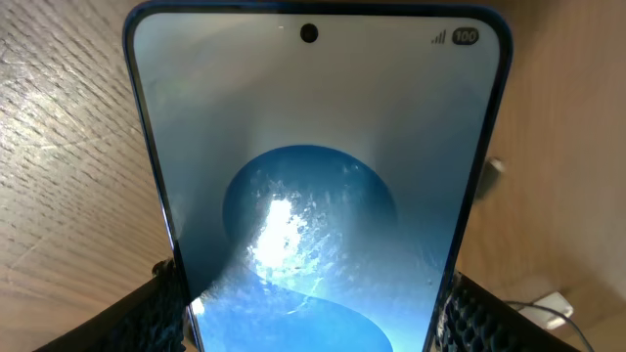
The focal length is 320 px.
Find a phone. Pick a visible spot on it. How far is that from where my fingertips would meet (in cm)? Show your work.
Where the fingertips would meet: pixel (312, 289), depth ≈ 9.5 cm
Phone: pixel (318, 106), depth ≈ 7.1 cm
Ahead = object depth − fingertip depth = 7.1 − 9.5 = -2.4 cm
Right of the fingertips ≈ 0.2 cm
Down from the fingertips ≈ -4.9 cm
Straight-line distance = √(ahead² + right² + down²) = √((-2.4)² + 0.2² + (-4.9)²) = 5.5 cm
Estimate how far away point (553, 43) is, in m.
0.162
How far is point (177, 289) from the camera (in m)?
0.087
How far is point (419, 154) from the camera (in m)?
0.073
